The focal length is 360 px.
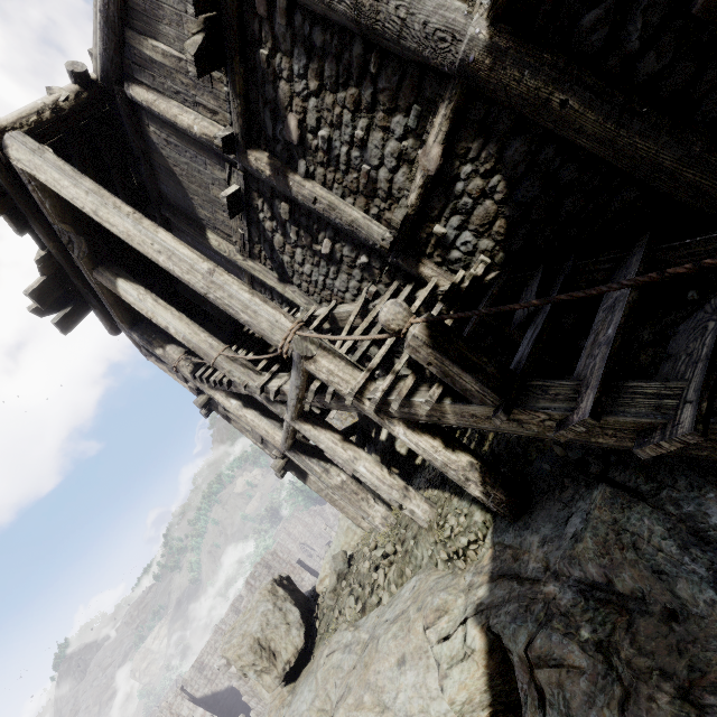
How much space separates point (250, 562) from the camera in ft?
255

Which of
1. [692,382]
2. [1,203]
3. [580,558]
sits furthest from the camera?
[1,203]

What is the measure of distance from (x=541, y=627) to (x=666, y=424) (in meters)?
1.92

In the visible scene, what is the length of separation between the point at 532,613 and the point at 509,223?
3816 millimetres

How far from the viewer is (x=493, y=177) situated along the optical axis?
378 cm

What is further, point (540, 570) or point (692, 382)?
point (540, 570)

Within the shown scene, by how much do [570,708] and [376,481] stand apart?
3.94 m

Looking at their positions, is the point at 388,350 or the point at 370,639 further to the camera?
the point at 370,639

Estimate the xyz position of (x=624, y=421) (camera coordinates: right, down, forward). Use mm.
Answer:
(1655, 394, 2230)

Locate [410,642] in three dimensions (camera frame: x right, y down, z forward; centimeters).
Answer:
(67, 364, 460)

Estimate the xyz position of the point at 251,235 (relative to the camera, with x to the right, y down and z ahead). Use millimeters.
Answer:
(-2107, -2415, 7059)

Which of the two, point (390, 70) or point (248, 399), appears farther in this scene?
point (248, 399)

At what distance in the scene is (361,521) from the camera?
33.1 feet

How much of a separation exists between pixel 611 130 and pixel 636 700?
3804mm

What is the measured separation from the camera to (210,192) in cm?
680

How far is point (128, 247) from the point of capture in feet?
26.4

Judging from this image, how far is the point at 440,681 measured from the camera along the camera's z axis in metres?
3.58

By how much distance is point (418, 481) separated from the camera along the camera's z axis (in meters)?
8.41

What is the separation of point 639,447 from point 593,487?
4.25 feet

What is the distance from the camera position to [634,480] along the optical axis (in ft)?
8.96

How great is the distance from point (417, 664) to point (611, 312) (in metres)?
4.57

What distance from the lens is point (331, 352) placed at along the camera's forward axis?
13.9 ft

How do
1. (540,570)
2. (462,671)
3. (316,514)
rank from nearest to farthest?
(540,570) < (462,671) < (316,514)
